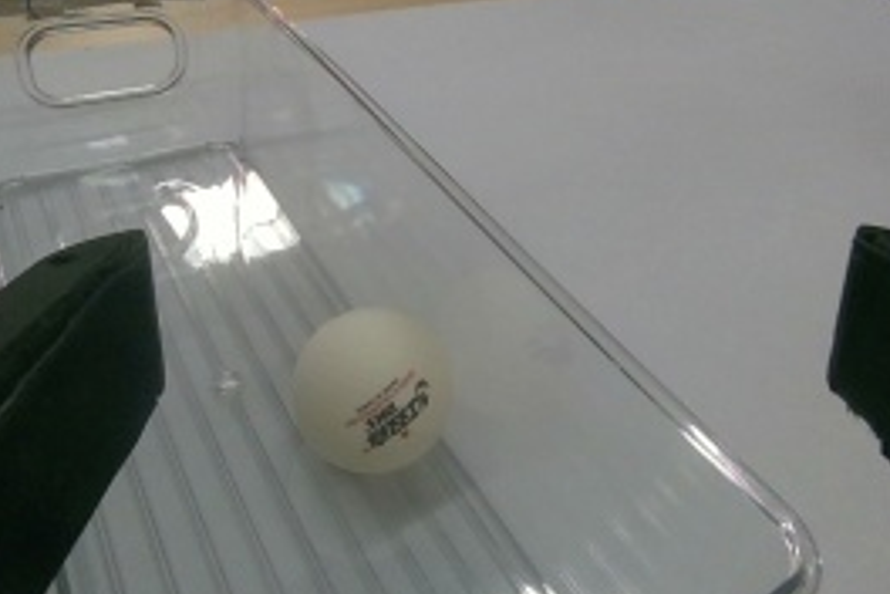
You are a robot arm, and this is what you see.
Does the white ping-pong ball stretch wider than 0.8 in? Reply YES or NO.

YES

